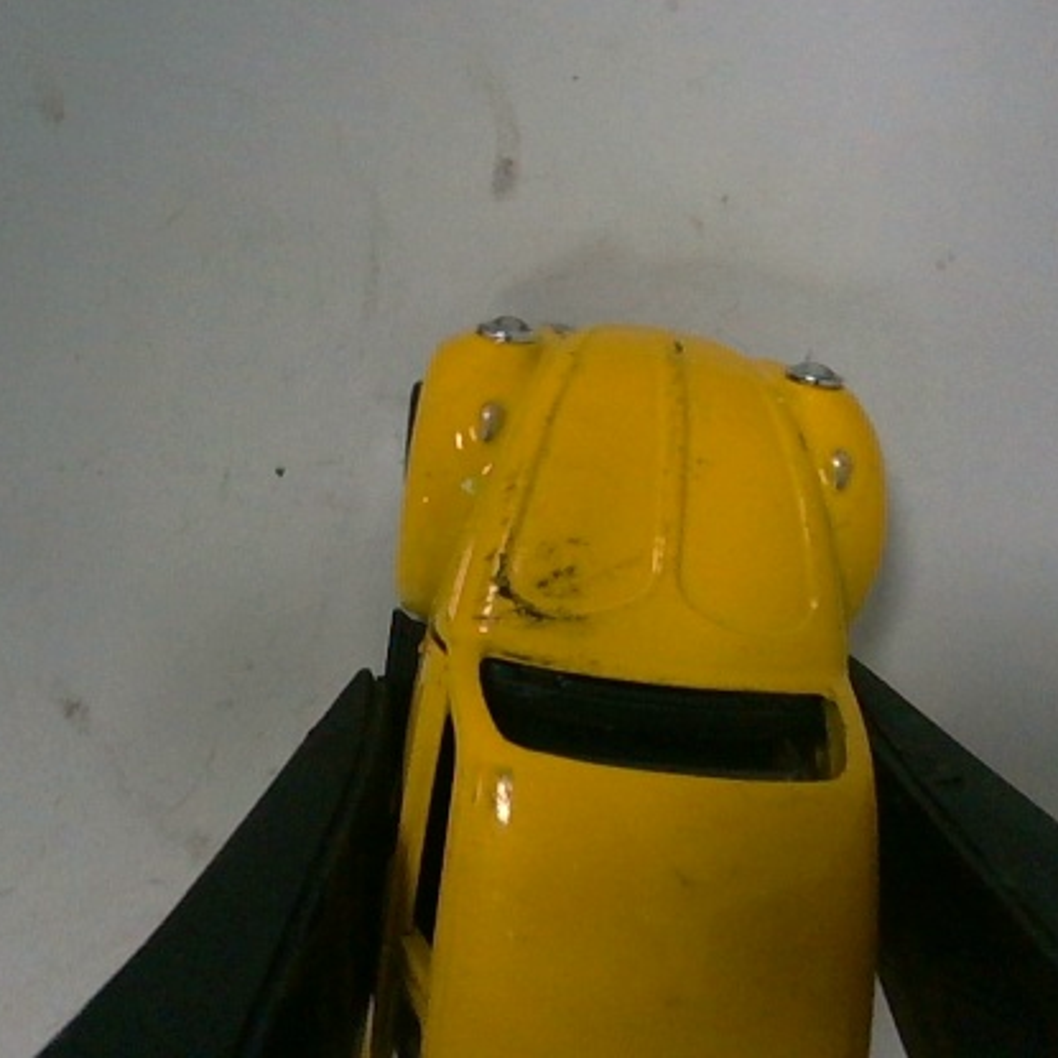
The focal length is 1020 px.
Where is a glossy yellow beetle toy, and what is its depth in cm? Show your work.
Location: (643, 534)
Edge pixels: (413, 686), (861, 715)
Apparent span = √((861 - 413)² + (715 - 686)²) = 449 px
Actual span ≈ 3.7 cm
Distance = focal length × actual span / apparent span = 1020 × 3.7 / 449 = 8.4 cm
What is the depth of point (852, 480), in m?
0.096
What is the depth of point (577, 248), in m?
0.130
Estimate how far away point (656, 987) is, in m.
0.073
